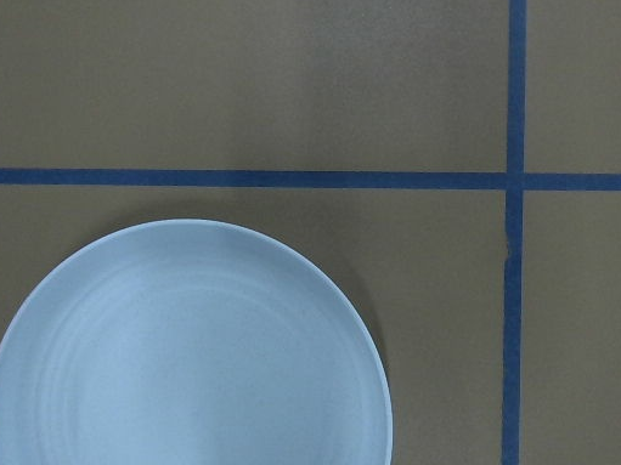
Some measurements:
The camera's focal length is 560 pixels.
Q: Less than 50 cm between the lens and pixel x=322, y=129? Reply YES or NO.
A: YES
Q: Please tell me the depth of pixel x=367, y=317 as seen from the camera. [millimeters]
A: 333 mm
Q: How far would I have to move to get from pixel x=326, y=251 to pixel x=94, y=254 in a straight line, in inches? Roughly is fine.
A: 5 in
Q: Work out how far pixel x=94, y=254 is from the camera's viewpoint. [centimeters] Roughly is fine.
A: 33 cm
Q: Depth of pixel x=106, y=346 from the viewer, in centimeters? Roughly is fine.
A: 34 cm
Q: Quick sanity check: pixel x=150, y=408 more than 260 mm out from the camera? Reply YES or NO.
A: YES
